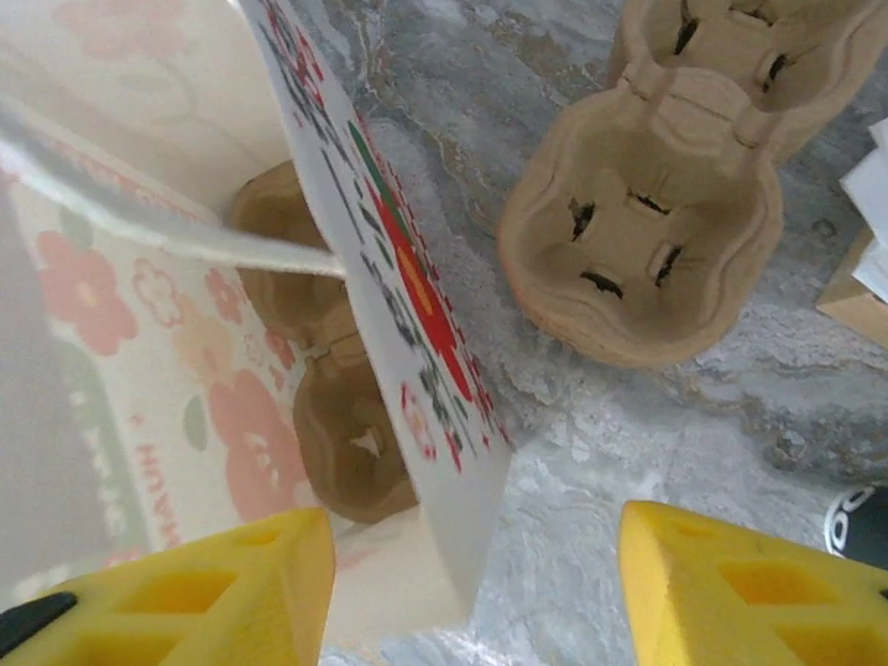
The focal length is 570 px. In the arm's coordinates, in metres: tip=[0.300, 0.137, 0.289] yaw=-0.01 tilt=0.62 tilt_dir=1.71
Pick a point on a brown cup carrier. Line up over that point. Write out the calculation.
Brown cup carrier: at (353, 460)
Spot straight below the gripper: (521, 446)
Offset right in the image ≈ -0.099 m
Offset up in the image ≈ -0.006 m
Image right, in the arm's axes = (cos(yaw), sin(yaw)) = (cos(-0.01), sin(-0.01)) = (1.000, -0.010)
Image up, in the arm's axes = (-sin(yaw), cos(yaw)) = (0.010, 1.000)
Move = offset right · image right + offset up · image up = -0.099 · (1.000, -0.010) + (-0.006) · (0.010, 1.000) = (-0.099, -0.005) m
Target = tip + move = (0.300, 0.137) + (-0.099, -0.005) = (0.201, 0.132) m
Length of the move = √((-0.099)² + (-0.005)²) = 0.099 m
Lined up before moving (within 0.02 m)? 0.099 ≥ 0.02, so no
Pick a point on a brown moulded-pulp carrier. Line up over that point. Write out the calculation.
Brown moulded-pulp carrier: at (641, 223)
Spot straight below the gripper: (521, 446)
Offset right in the image ≈ 0.065 m
Offset up in the image ≈ 0.110 m
Image right, in the arm's axes = (cos(yaw), sin(yaw)) = (cos(-0.01), sin(-0.01)) = (1.000, -0.010)
Image up, in the arm's axes = (-sin(yaw), cos(yaw)) = (0.010, 1.000)
Move = offset right · image right + offset up · image up = 0.065 · (1.000, -0.010) + 0.110 · (0.010, 1.000) = (0.066, 0.109) m
Target = tip + move = (0.300, 0.137) + (0.066, 0.109) = (0.366, 0.246) m
Length of the move = √(0.066² + 0.109²) = 0.127 m
Lined up before moving (within 0.02 m)? 0.127 ≥ 0.02, so no
